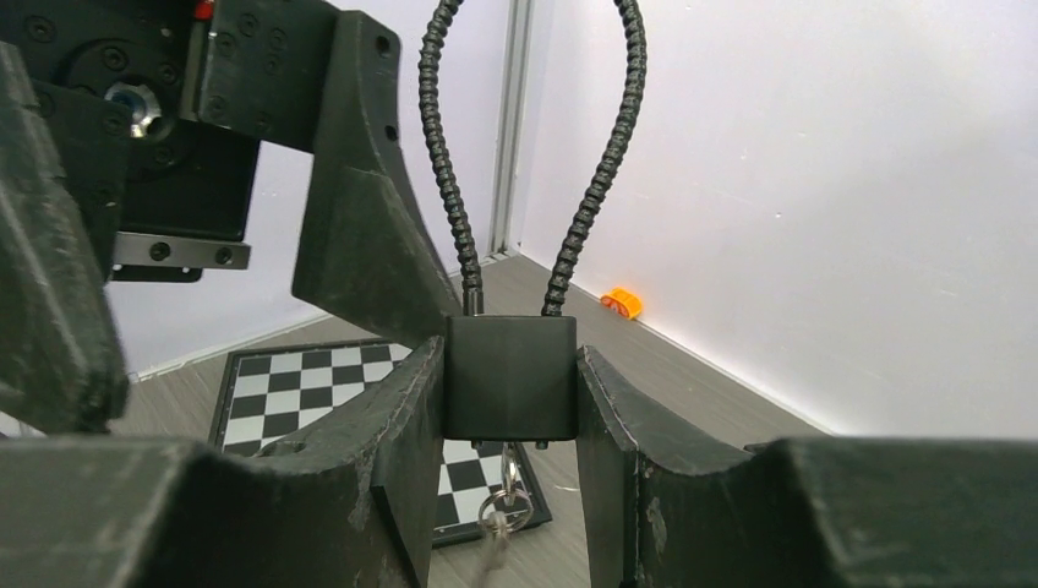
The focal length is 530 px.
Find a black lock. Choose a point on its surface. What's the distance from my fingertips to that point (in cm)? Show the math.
Where the fingertips would meet: at (510, 355), depth ≈ 14.9 cm
Black lock: at (509, 368), depth ≈ 13.0 cm
Ahead = object depth - fingertip depth = 13.0 - 14.9 = -1.9 cm
Right of the fingertips ≈ 0.0 cm
Down from the fingertips ≈ 0.1 cm
Total distance = sqrt(ahead^2 + right^2 + down^2) = sqrt((-1.9)^2 + 0.0^2 + 0.1^2) = 1.9 cm
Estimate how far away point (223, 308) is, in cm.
74.8
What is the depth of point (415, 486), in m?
0.09
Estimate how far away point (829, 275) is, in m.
0.65
